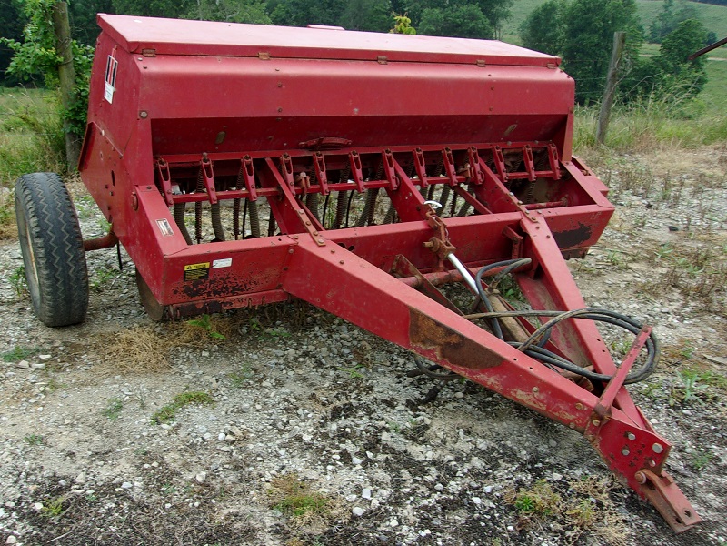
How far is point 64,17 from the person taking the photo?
608cm

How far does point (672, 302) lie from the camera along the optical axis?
180 inches

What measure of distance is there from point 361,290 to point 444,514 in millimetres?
956

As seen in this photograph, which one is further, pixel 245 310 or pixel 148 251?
pixel 245 310

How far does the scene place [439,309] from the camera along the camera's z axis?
9.27 feet

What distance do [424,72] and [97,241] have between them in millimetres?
2062

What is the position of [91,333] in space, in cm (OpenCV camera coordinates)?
(-149, 33, 375)

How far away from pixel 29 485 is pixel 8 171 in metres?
4.53

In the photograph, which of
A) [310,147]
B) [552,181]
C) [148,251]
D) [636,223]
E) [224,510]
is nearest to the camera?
[224,510]

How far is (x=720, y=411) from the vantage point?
3373mm

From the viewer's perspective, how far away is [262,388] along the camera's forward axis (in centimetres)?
336

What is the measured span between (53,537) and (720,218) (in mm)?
5911

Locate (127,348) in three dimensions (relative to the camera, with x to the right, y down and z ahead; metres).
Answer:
(-1.22, 0.39, 3.54)

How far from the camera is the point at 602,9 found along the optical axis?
29.2 meters

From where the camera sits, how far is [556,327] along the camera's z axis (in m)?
3.24

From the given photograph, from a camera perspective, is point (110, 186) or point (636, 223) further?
point (636, 223)

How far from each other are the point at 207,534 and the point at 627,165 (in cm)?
692

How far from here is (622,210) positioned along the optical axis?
634 centimetres

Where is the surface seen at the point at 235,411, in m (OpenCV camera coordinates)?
(-0.59, 0.64, 3.16)

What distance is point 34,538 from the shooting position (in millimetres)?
2395

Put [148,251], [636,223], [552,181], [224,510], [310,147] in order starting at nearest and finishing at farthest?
[224,510] → [148,251] → [310,147] → [552,181] → [636,223]

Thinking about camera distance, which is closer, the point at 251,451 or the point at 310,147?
the point at 251,451

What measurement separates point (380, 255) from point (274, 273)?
56cm
